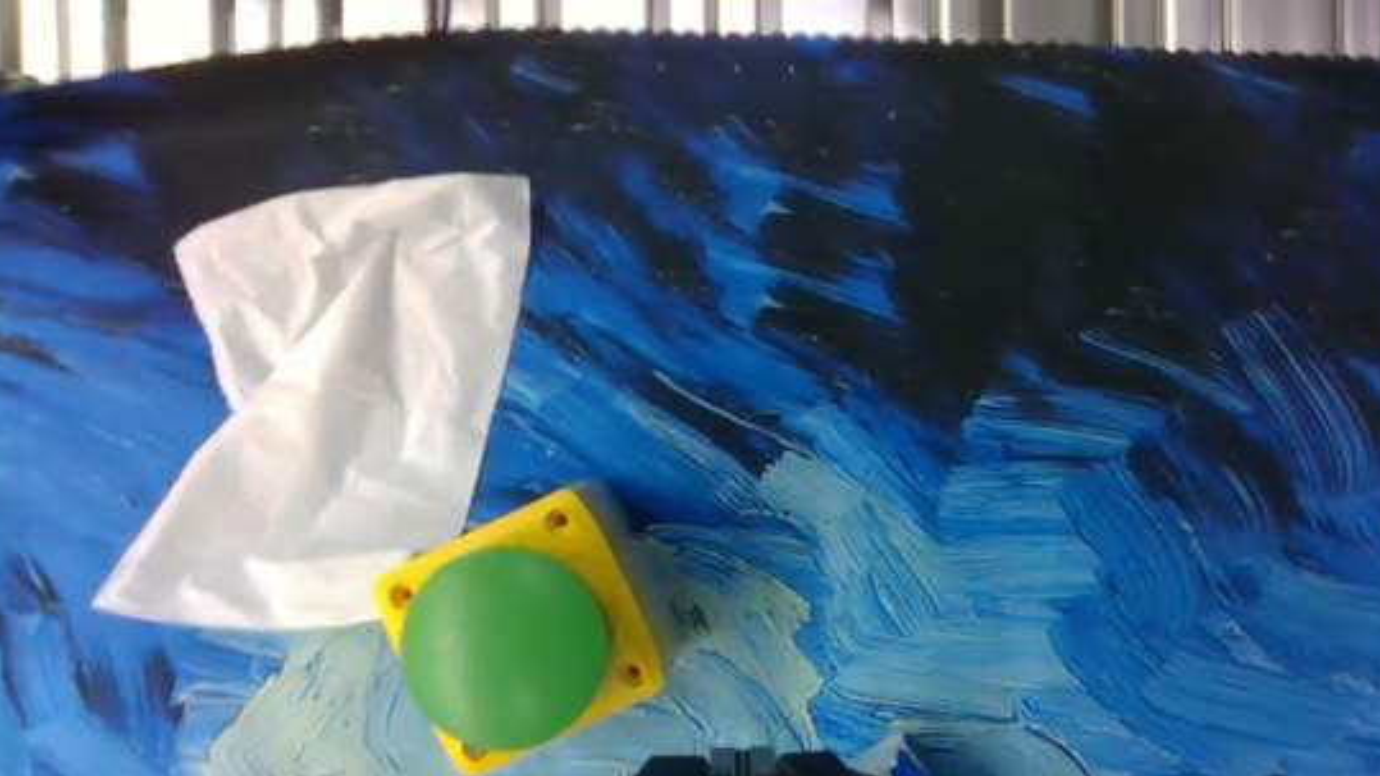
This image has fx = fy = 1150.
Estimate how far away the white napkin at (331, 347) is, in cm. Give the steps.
True span ≈ 16.2 cm
Opposite edges: (267, 629), (368, 187)
Apparent span = √((368 - 267)² + (629 - 187)²) = 453 px
Depth = focal length × true span / apparent span = 1150 × 16.2 / 453 = 41.1 cm
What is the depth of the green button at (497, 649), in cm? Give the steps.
True span ≈ 5.8 cm
Opposite edges: (403, 649), (608, 649)
Apparent span = 608 - 403 = 205 px
Depth = focal length × true span / apparent span = 1150 × 5.8 / 205 = 32.5 cm
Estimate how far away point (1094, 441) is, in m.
0.41
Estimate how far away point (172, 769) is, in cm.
41.9
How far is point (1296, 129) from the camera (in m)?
0.40
